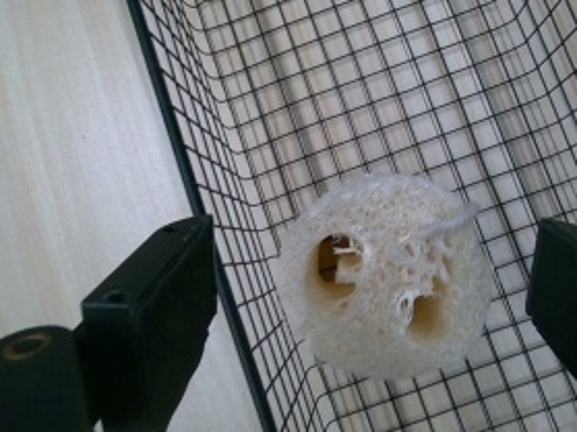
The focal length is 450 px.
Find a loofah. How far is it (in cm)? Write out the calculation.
Pixel: (385, 275)
Edges: (281, 299), (485, 256)
Size in the image = sqrt((485 - 281)**2 + (299 - 256)**2) = 208 px
Real size ~ 5.9 cm
Distance from the camera = focal length * real size / size in the image = 450 * 5.9 / 208 = 12.8 cm
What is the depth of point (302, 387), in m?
0.206
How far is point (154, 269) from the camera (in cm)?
7.4
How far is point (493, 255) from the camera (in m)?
0.206
